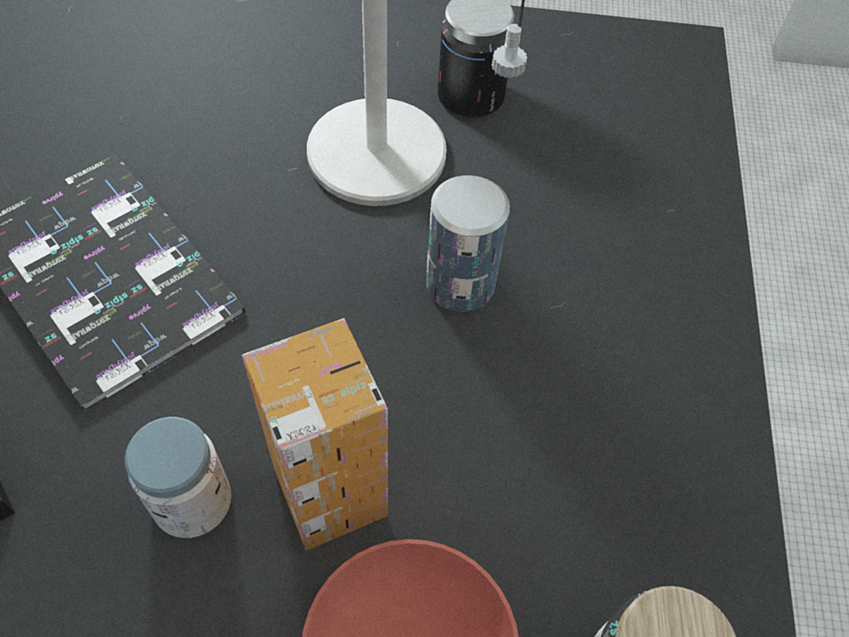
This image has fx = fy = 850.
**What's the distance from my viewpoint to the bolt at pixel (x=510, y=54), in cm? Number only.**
71.6

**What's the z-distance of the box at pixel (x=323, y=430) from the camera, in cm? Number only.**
51.2

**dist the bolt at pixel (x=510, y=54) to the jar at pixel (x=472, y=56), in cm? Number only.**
14.8

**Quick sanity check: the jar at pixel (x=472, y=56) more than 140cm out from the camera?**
No.

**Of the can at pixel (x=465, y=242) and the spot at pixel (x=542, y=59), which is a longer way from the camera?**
spot at pixel (x=542, y=59)

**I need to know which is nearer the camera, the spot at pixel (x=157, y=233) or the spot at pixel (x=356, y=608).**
spot at pixel (x=356, y=608)

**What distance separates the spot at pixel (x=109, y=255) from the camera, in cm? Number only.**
80.1

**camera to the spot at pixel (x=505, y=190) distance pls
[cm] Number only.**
87.9

